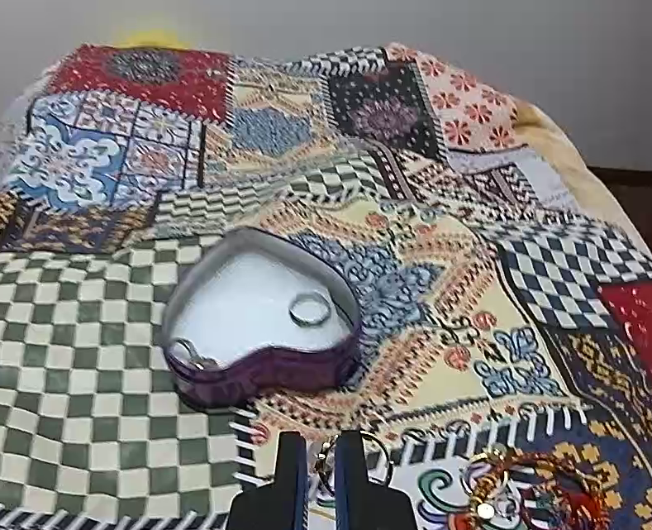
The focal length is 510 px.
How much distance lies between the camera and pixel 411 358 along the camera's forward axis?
0.240m

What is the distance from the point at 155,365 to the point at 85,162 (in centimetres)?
31.5

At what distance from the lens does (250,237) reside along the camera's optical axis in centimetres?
29.6

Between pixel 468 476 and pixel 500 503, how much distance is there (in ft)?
0.059

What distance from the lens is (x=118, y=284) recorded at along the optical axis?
286mm

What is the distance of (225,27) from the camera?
1295 millimetres

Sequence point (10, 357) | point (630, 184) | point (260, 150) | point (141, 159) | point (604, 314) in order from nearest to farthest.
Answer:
point (10, 357) → point (604, 314) → point (141, 159) → point (260, 150) → point (630, 184)

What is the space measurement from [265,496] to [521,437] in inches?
6.04

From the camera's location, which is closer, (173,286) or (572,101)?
(173,286)

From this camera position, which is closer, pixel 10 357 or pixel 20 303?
pixel 10 357

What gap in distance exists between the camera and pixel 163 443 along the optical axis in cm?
22.4

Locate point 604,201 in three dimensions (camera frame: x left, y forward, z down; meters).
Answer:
(-0.356, 0.580, -0.090)

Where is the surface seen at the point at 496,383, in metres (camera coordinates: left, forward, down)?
(-0.082, 0.228, 0.055)

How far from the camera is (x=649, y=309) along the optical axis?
0.336 m

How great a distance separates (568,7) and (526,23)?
185mm

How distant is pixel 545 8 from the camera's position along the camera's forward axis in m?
1.422

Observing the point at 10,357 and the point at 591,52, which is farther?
the point at 591,52

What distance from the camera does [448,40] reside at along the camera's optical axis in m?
1.453

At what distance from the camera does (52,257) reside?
12.02 inches

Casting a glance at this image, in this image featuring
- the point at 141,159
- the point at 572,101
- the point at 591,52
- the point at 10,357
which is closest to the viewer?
the point at 10,357

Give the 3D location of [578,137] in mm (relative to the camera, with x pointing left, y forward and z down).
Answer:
(-983, 1783, -521)

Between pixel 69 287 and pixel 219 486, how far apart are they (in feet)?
0.504

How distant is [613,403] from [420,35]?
1439 mm
